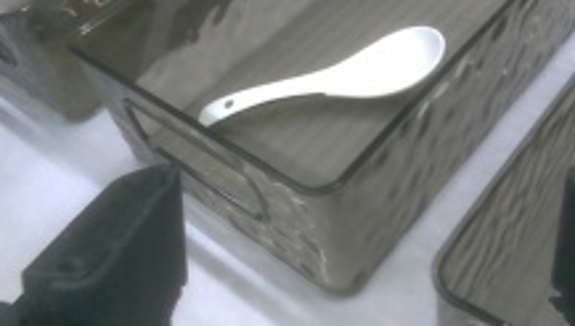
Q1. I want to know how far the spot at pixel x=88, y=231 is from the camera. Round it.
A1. The camera is 8 centimeters from the spot at pixel x=88, y=231.

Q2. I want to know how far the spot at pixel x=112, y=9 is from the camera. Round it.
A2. The camera is 27 centimeters from the spot at pixel x=112, y=9.

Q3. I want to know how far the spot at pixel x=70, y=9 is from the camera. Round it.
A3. The camera is 30 centimeters from the spot at pixel x=70, y=9.

